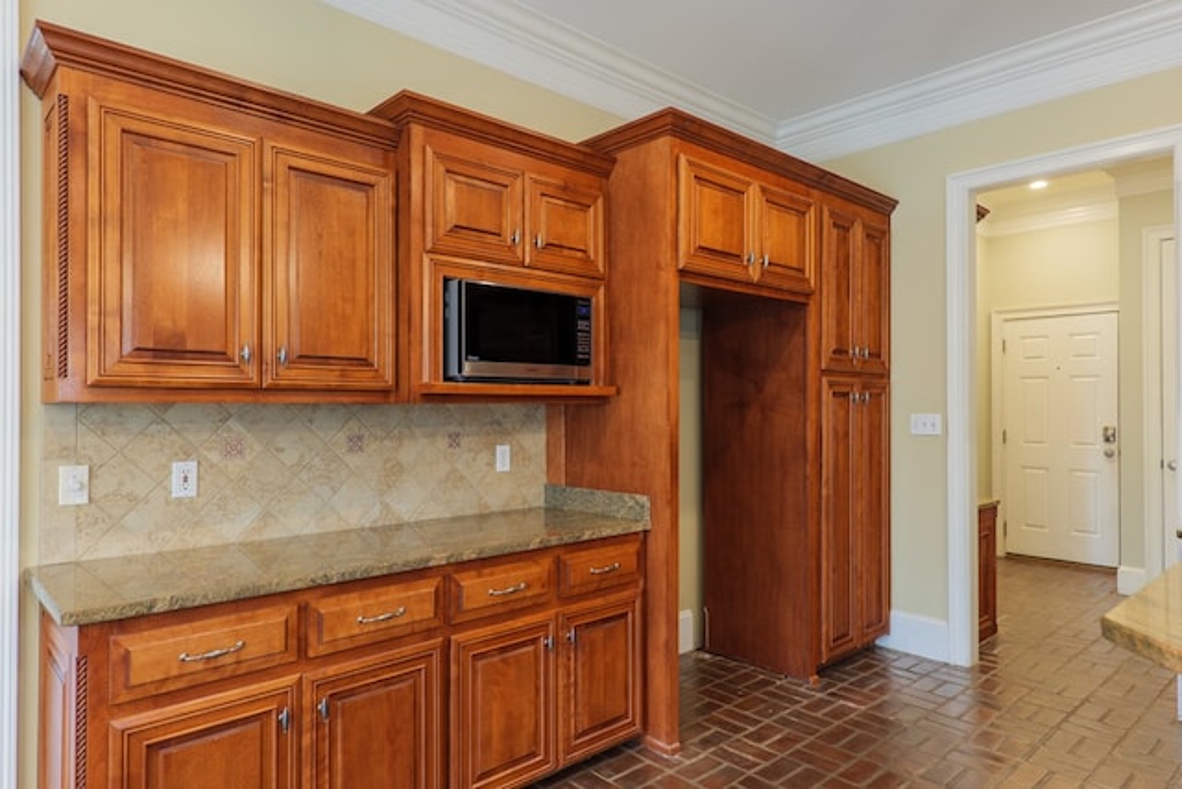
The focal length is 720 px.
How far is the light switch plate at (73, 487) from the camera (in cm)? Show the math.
Endpoints: (73, 464), (73, 506)
Actual size ≈ 12.4 cm
Size in pixels = 506 - 464 = 42 px
Depth = focal length * actual size / size in pixels = 720 * 12.4 / 42 = 212.6 cm
